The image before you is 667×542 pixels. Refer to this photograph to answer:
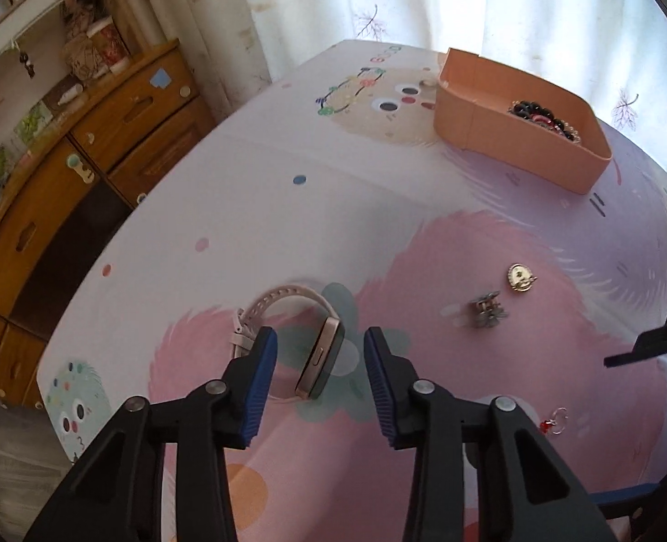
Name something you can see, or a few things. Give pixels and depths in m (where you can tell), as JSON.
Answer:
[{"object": "watch", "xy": [301, 340], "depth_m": 0.160}, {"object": "wooden cabinet", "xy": [55, 208]}, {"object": "dark bead bracelet", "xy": [540, 115]}, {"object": "table", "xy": [237, 189], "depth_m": 0.224}, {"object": "peach box", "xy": [519, 125], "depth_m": 0.162}]

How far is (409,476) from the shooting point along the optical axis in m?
0.118

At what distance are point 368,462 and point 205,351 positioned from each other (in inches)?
4.71

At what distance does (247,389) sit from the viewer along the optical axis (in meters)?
0.079

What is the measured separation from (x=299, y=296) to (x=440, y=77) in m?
0.220

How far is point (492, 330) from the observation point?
14.7 cm

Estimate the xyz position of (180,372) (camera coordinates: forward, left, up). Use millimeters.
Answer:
(159, 101, -69)

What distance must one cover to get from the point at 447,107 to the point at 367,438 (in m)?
0.242

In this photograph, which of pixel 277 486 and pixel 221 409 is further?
pixel 277 486

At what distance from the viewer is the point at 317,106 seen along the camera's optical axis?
26.8cm

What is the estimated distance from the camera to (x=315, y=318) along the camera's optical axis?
16.5 centimetres

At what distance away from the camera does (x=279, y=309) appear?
171mm

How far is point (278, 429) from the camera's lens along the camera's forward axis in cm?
13.9

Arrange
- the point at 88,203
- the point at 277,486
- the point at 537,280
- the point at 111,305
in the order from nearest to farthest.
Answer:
1. the point at 277,486
2. the point at 537,280
3. the point at 111,305
4. the point at 88,203

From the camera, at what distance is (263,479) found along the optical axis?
0.410 ft

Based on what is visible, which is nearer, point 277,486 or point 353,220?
point 277,486

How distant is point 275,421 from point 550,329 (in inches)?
7.02

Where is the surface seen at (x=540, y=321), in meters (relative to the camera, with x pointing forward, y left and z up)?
(0.143, -0.133, -0.034)
